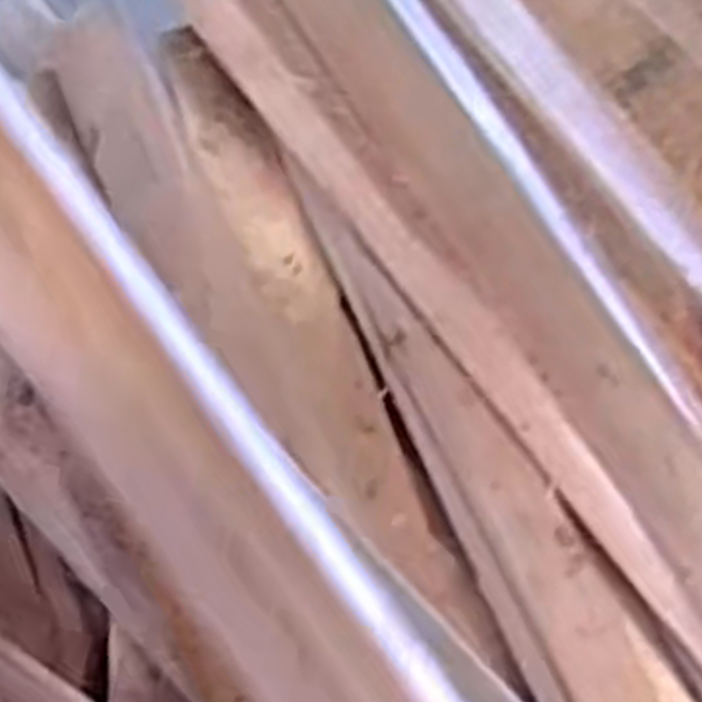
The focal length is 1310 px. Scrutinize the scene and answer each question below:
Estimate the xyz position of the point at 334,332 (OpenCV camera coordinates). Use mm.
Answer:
(-7, -7, 562)

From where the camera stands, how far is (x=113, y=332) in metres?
0.373

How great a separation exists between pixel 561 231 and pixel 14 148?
9.11 inches

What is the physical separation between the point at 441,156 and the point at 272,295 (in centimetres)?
8.9

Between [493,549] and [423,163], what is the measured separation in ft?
0.528

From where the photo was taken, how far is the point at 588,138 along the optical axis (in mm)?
549

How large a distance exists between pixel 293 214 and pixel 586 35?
0.142 m

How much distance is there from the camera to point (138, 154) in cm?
60.1

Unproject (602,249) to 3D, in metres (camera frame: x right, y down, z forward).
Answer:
(0.097, -0.038, 0.540)

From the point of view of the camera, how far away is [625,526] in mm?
521

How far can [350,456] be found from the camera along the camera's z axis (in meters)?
0.539

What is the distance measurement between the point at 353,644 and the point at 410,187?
0.257 metres

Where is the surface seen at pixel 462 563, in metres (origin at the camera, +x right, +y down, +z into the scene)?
(0.044, 0.084, 0.522)

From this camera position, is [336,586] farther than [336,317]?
No

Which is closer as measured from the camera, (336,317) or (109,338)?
(109,338)

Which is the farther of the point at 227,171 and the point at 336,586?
the point at 227,171

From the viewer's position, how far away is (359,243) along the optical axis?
56.0 centimetres

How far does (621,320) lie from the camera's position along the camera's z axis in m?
0.517

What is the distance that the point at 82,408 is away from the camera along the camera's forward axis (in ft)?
1.242

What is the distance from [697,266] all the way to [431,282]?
3.94 inches

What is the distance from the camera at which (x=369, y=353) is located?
0.556 meters
